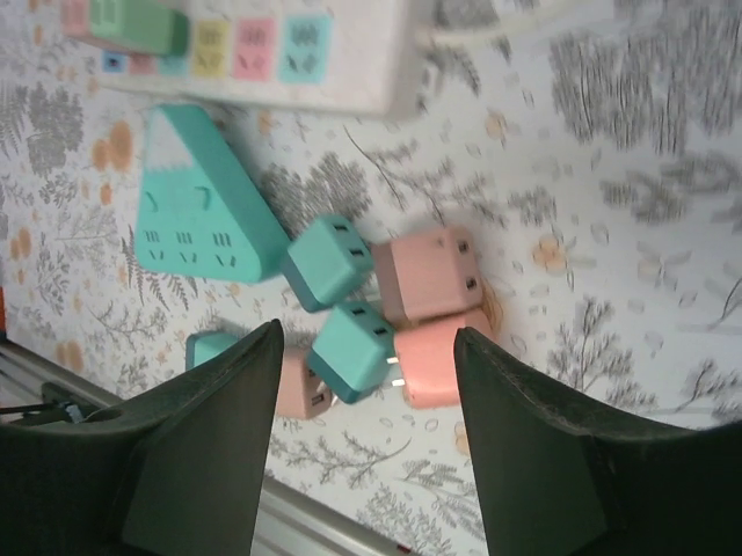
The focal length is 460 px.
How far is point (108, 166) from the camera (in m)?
0.440
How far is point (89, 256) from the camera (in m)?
0.483
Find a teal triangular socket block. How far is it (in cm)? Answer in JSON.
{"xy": [206, 225], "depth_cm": 29.6}
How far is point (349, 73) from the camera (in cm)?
22.6
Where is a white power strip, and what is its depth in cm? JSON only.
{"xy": [349, 57], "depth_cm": 22.5}
